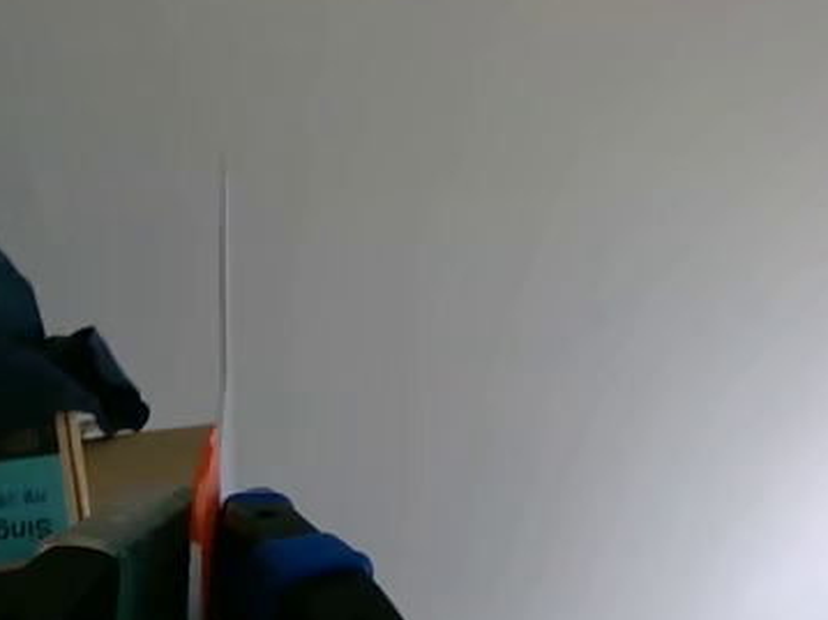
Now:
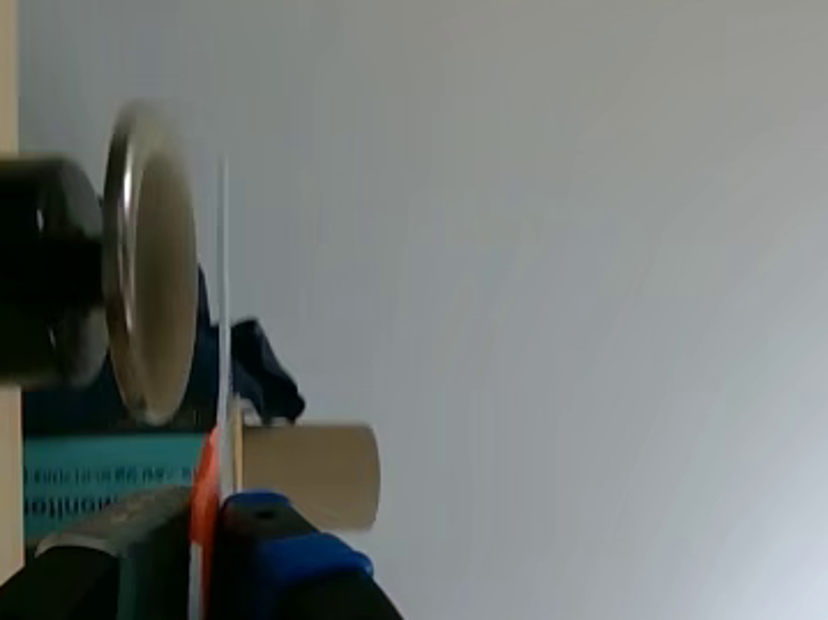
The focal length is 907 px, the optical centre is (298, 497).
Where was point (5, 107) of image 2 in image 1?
out of view
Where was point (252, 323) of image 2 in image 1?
[88, 332]
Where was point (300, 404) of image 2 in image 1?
[145, 411]
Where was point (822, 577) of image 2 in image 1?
[690, 511]
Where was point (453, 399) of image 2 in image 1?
[317, 380]
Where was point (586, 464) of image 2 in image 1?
[456, 429]
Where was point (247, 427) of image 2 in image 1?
[88, 441]
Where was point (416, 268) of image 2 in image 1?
[262, 254]
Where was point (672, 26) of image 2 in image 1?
out of view
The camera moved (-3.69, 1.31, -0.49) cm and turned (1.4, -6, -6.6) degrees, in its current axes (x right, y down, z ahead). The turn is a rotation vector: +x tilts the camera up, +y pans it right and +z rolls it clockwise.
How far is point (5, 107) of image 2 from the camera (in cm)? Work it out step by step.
Same point in image 1: out of view, so can't triangulate
Depth by eye ~ 49.0 cm
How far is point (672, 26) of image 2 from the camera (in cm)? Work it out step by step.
Same point in image 1: out of view, so can't triangulate
Depth by eye ~ 80.8 cm
